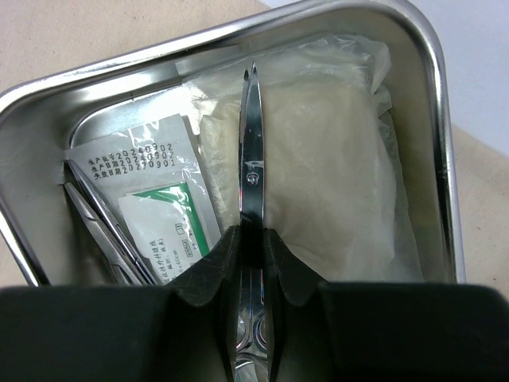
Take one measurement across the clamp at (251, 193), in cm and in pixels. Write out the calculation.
True span ≈ 13.9 cm
Endpoints: (251, 68), (251, 363)
Apparent span = 363 - 68 = 295 px
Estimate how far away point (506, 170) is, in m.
0.148
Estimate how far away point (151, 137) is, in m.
0.130
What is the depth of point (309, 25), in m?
0.109
